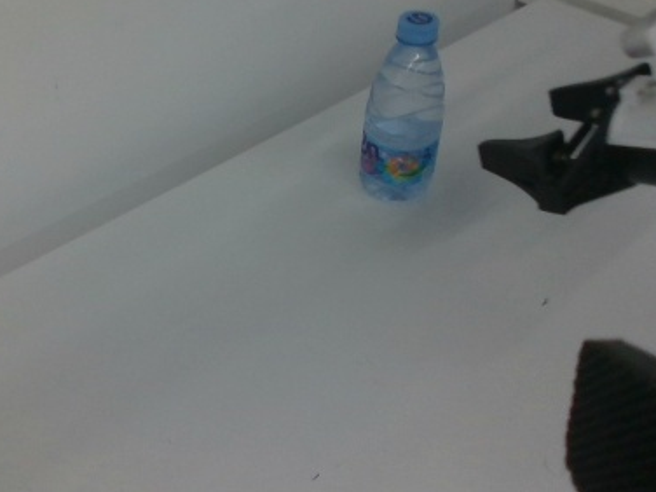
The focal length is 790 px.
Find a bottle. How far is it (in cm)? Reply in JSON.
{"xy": [403, 124], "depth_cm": 65.5}
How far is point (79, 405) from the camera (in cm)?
56.7
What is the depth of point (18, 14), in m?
0.602
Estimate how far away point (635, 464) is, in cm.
8.3
